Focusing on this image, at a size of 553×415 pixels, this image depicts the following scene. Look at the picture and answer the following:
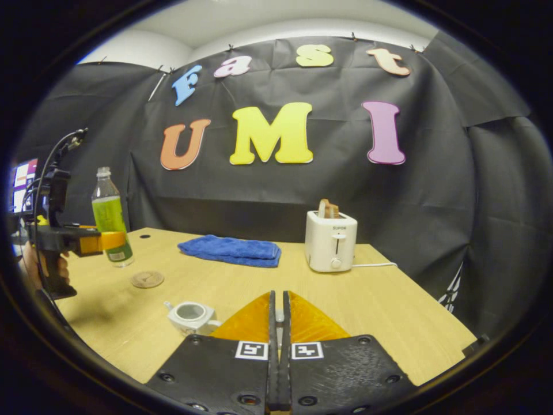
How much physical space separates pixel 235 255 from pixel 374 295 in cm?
42.6

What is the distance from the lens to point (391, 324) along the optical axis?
0.691 ft

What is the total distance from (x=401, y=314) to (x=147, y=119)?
60.99 inches

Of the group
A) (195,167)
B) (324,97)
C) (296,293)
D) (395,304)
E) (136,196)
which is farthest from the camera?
(136,196)

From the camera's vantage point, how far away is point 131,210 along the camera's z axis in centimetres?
86.4

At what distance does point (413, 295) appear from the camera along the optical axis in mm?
283

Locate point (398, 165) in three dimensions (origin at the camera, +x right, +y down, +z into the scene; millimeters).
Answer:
(462, -187, 564)

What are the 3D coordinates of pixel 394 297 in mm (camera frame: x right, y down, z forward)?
(263, 228, 298)

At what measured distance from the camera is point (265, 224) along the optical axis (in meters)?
0.747

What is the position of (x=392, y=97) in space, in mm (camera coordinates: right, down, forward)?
(486, -539, 519)

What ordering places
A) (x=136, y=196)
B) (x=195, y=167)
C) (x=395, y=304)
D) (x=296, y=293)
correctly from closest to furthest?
(x=395, y=304) < (x=296, y=293) < (x=195, y=167) < (x=136, y=196)

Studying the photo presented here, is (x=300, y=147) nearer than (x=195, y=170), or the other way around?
(x=300, y=147)

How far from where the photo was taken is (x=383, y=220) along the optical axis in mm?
635

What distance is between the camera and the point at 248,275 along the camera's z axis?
0.464 m

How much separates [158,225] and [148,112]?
34.40 inches

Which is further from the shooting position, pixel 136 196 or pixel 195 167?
pixel 136 196

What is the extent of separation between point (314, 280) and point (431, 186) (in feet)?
2.012

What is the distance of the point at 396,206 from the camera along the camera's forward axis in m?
0.601

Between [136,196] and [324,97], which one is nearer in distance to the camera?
[324,97]

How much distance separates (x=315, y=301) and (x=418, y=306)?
23.8 cm

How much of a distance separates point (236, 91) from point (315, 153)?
0.561 metres

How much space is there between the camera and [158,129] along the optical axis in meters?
0.832

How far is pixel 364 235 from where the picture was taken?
26.77 inches
